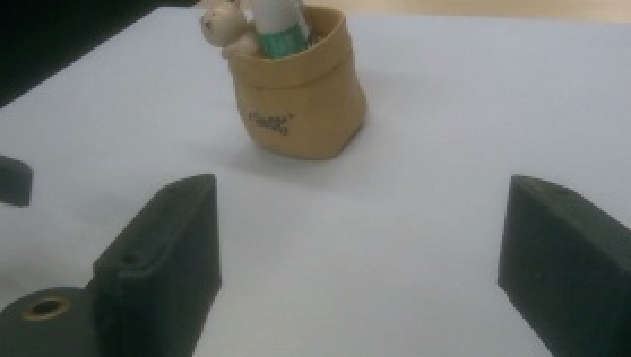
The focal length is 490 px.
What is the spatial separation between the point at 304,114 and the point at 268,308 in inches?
4.60

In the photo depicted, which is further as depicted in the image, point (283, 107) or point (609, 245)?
point (283, 107)

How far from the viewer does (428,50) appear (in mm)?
397

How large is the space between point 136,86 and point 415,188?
0.323 m

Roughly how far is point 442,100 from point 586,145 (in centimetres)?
9.9

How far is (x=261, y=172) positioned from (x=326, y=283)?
10.9 centimetres

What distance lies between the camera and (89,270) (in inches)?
11.72

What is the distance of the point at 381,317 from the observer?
0.737 ft

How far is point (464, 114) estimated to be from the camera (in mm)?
323

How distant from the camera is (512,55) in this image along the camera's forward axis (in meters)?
0.363

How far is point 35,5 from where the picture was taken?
3.557 ft

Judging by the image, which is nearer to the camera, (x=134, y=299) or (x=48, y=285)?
(x=134, y=299)

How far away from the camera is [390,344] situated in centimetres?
21.3

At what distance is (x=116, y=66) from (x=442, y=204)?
0.418 metres

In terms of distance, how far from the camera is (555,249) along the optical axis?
82mm

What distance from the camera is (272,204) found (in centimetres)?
30.3

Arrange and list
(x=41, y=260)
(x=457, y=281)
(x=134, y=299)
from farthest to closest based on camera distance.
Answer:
(x=41, y=260), (x=457, y=281), (x=134, y=299)

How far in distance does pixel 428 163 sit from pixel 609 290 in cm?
22.9

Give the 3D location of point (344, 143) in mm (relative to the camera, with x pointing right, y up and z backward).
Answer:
(19, 23, -320)

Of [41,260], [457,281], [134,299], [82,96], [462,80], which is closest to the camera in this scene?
[134,299]

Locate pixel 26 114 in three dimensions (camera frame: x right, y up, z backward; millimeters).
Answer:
(-294, 66, -497)

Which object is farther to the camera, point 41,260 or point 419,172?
point 41,260

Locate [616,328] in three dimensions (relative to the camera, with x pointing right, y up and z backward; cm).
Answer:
(4.2, -2.1, -6.8)
